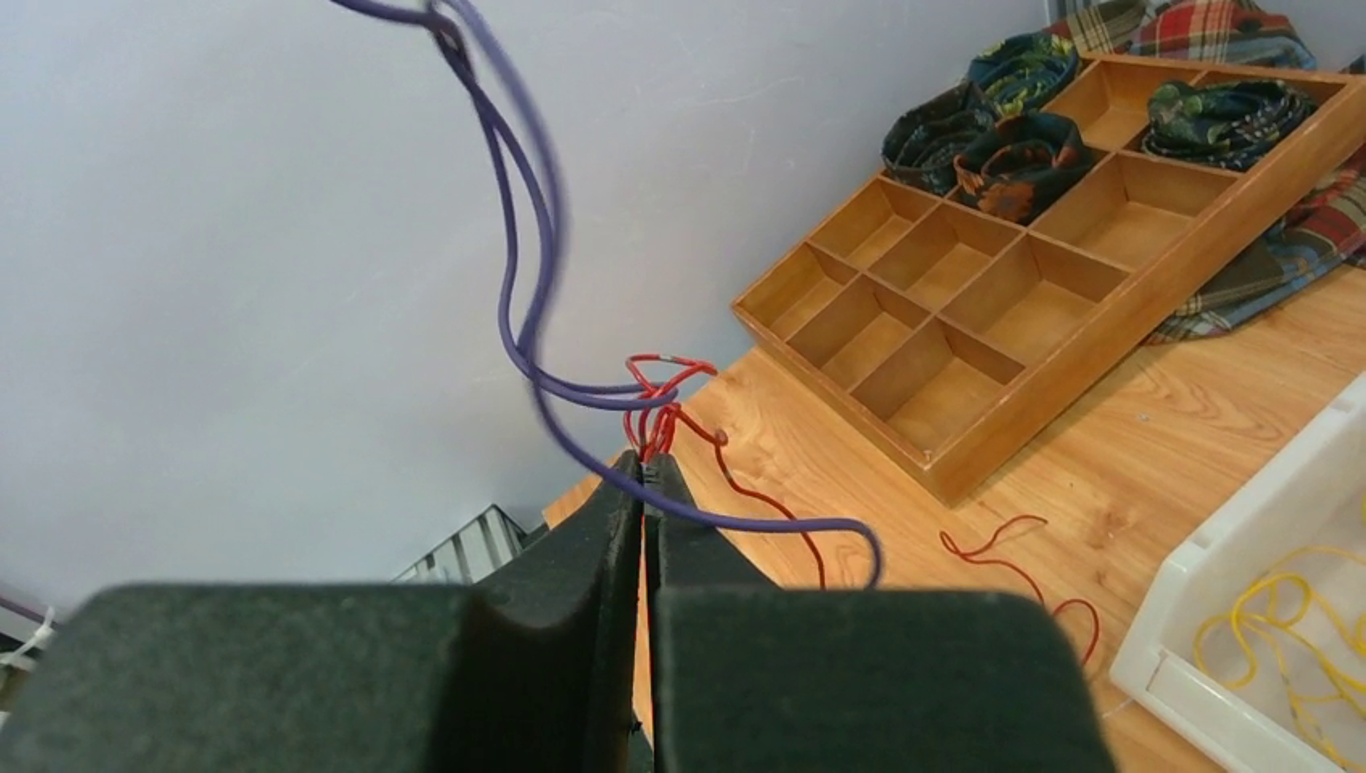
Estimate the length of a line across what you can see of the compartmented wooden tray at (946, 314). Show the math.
True span ~ 34.7 cm
Opposite edges: (837, 410), (1223, 66)
Span in pixels = sqrt((1223 - 837)**2 + (410 - 66)**2) = 517 px
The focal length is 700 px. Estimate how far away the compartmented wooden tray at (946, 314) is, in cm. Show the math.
Distance from the camera = focal length * true span / span in pixels = 700 * 34.7 / 517 = 47.0 cm
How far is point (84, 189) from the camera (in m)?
0.42
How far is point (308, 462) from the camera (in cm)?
55.6
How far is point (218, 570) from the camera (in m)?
0.56
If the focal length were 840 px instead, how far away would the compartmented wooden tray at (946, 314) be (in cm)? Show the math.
Distance from the camera = focal length * true span / span in pixels = 840 * 34.7 / 517 = 56.4 cm
